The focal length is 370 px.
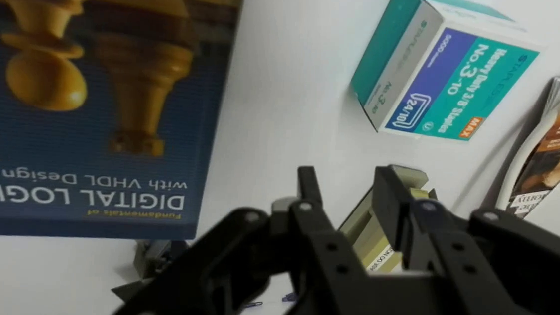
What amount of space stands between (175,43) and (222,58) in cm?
2.4

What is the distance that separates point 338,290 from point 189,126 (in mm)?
154

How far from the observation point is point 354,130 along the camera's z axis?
29.3 centimetres

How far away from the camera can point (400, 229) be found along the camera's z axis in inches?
5.41

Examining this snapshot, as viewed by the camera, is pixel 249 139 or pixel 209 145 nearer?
pixel 209 145

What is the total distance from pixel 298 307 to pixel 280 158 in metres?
0.217

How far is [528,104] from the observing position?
307 mm

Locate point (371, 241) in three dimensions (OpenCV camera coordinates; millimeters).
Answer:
(82, 75, 330)

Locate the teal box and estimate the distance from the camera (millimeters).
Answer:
(455, 76), 198 millimeters

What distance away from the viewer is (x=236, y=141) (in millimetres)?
281

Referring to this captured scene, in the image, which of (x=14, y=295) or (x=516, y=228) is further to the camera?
(x=14, y=295)

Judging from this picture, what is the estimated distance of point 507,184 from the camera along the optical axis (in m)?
0.341

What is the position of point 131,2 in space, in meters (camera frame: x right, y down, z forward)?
(-0.066, -0.070, 0.162)

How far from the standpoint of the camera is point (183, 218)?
0.262m

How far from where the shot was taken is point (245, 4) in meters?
0.211

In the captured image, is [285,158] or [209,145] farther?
[285,158]

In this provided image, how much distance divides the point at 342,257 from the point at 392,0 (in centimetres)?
18.4

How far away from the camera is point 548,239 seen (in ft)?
0.356
